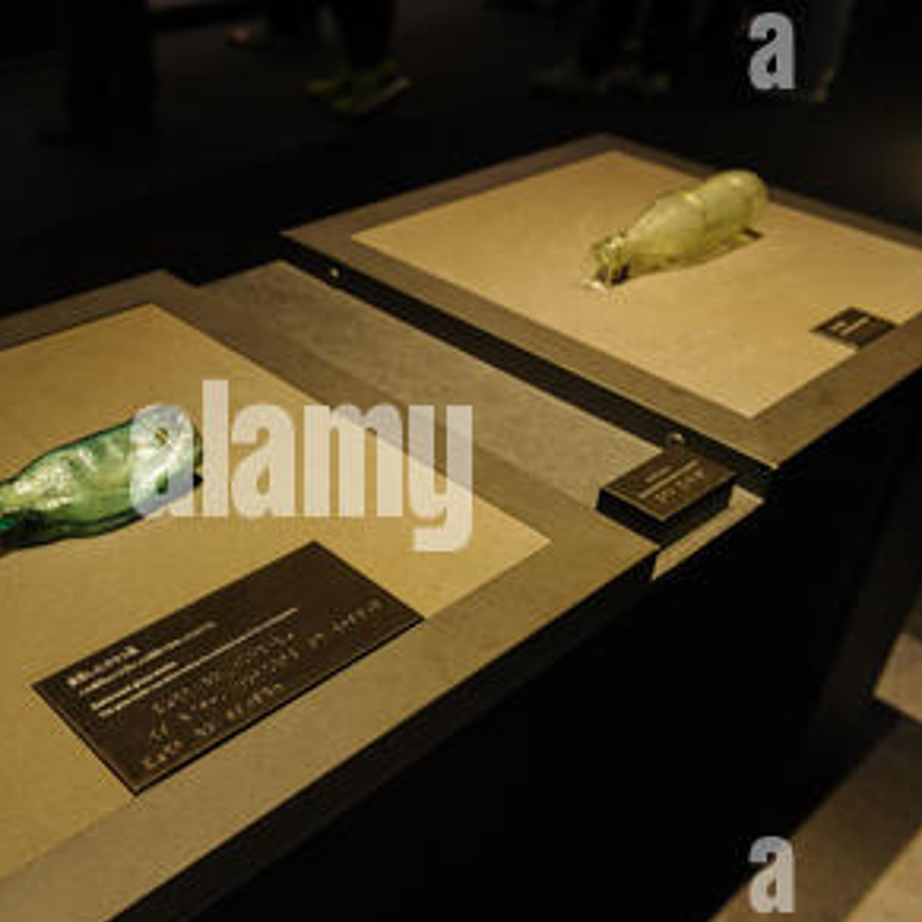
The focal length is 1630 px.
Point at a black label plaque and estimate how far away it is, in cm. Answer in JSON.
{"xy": [223, 663], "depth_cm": 94.5}
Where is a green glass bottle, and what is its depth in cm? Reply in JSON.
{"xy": [77, 489], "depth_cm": 102.9}
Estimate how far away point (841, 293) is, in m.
1.40
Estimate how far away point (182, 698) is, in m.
0.92
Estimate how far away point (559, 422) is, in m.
1.24
